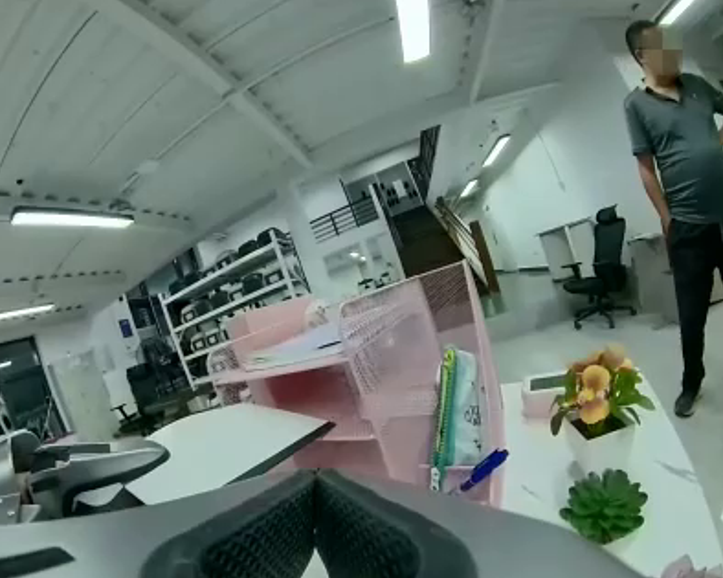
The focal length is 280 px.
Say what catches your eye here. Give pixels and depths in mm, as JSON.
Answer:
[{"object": "organizer", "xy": [378, 353], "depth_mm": 282}]

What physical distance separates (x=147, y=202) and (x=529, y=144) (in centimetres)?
536.1

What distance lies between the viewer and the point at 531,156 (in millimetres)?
4009

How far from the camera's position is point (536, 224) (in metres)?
4.541

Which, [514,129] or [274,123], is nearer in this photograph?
[274,123]

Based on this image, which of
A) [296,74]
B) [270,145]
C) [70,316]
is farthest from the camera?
[70,316]

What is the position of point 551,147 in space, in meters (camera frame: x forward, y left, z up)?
(3.472, -2.683, 2.031)

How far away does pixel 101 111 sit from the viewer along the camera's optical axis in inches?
52.96

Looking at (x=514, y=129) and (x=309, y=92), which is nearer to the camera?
(x=309, y=92)

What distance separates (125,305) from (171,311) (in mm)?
1713

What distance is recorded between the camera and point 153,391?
2983 mm

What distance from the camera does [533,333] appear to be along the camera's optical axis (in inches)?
108.44

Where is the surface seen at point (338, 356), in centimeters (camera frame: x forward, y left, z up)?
(25.0, 2.1, -6.3)

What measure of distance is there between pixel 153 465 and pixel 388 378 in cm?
23.6

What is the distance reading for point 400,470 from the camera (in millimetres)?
244

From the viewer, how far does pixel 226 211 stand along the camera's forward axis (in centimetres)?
351.7

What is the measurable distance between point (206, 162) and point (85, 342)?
4.330 meters

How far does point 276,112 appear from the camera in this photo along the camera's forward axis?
2419 millimetres
